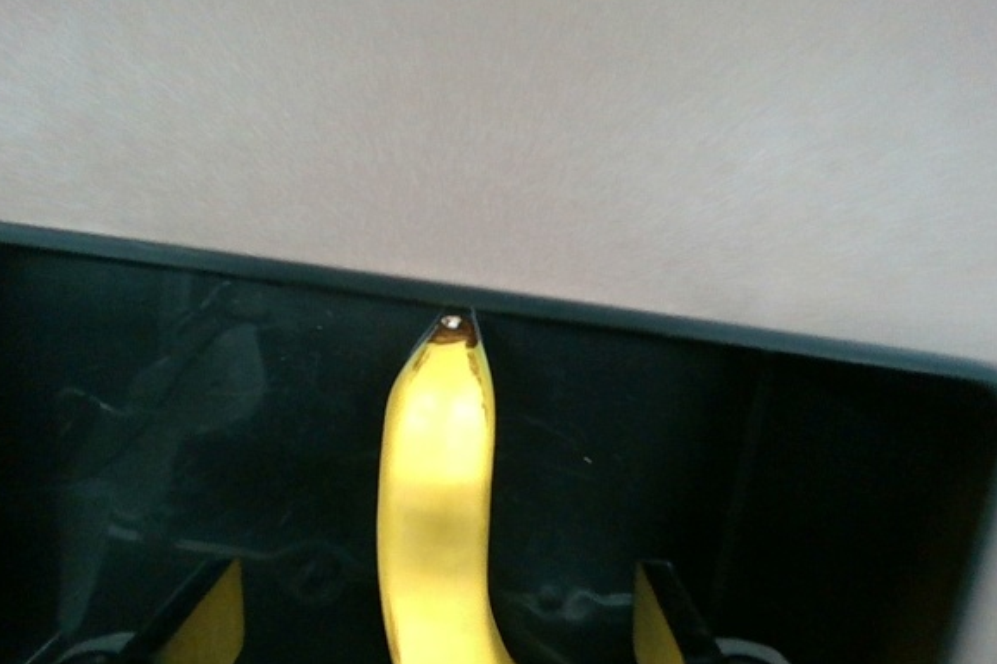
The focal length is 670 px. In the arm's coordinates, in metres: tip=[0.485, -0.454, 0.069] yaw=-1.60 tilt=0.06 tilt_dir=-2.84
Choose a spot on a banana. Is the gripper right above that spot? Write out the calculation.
Banana: at (442, 566)
Where the gripper would land: (443, 539)
Gap right in the image ≈ -0.001 m
Gap up in the image ≈ -0.009 m
Image right, in the arm's axes = (cos(yaw), sin(yaw)) = (cos(-1.60), sin(-1.60)) = (-0.029, -1.000)
Image up, in the arm's axes = (-sin(yaw), cos(yaw)) = (1.000, -0.029)
Move = gap right * image right + gap up * image up = -0.001 * (-0.029, -1.000) + (-0.009) * (1.000, -0.029) = (-0.009, 0.001) m
Goal = tip + move = (0.485, -0.454) + (-0.009, 0.001) = (0.476, -0.453) m
Distance to move = sqrt((-0.009)^2 + 0.001^2) = 0.009 m
Lined up (within 0.02 m)? 0.009 < 0.02, so yes
